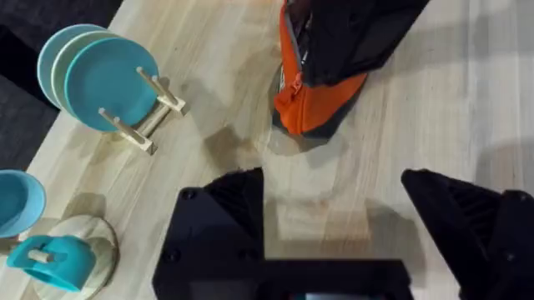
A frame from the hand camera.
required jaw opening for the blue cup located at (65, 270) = 6.4 centimetres.
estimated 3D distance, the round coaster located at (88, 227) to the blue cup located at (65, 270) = 9.6 centimetres.
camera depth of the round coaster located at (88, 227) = 36.1 centimetres.
